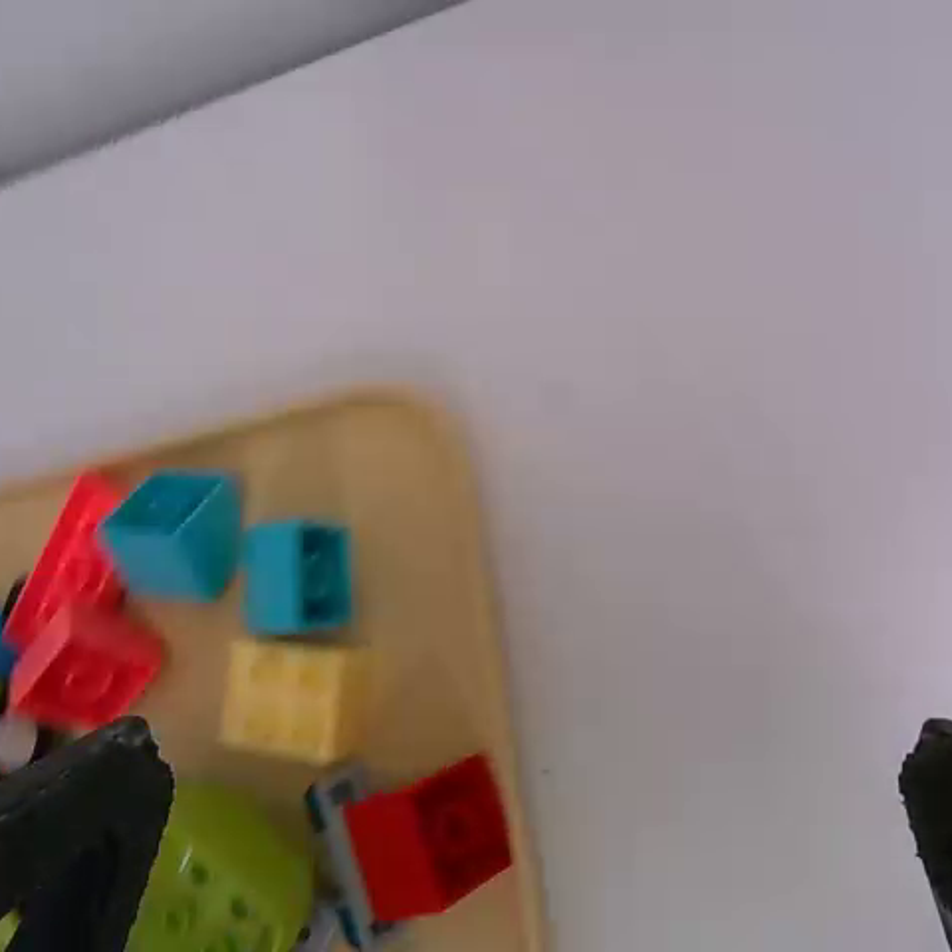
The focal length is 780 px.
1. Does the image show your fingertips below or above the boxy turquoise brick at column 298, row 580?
The fingertips appear below the boxy turquoise brick at column 298, row 580 in the image.
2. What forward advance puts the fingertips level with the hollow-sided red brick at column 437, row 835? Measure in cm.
I'd say 7.1 centimetres.
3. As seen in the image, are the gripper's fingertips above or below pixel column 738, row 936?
The gripper's fingertips appear above pixel column 738, row 936 in the image.
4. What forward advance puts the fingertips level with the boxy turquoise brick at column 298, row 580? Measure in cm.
I'd say 11.7 centimetres.
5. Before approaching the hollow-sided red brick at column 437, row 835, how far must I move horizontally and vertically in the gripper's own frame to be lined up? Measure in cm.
Shift 2.4 centimetres to the left and 9.9 centimetres down.
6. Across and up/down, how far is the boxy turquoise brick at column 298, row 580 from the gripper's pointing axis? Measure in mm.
To center the boxy turquoise brick at column 298, row 580 on the tool axis, the gripper moves 66 millimetres to the left and 50 millimetres down.
